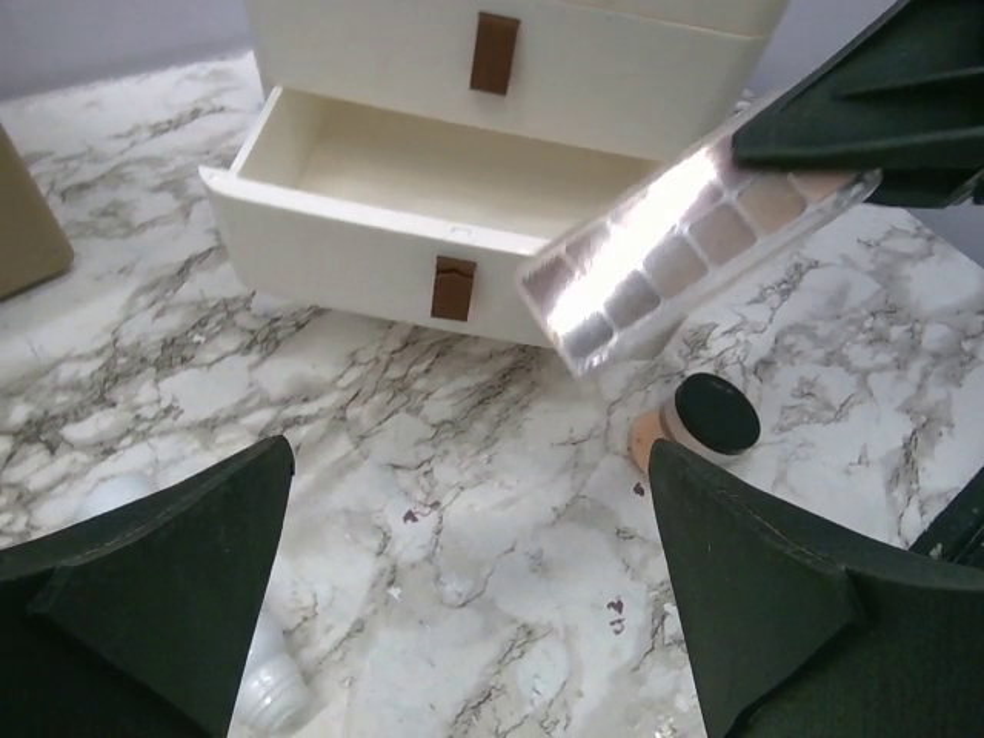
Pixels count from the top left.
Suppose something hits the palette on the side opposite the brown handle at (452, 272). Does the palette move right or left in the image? left
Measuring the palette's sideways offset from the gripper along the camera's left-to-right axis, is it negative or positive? positive
